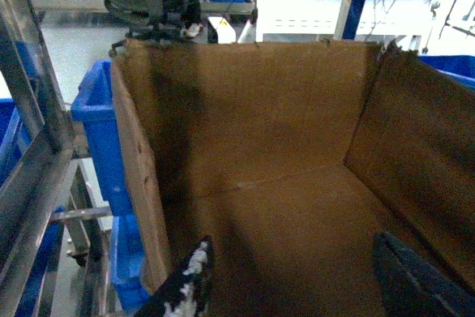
Operator: To get my fingers lined up with the box seen at 318,152, which way and how far do I move sideways (cm)? No need to be exact.
Robot: 7 cm to the right
Operator: Tell me whether the jaws would still fall short of the box seen at 318,152 once pushed 50 cm along their axis. (yes/no)
Robot: no
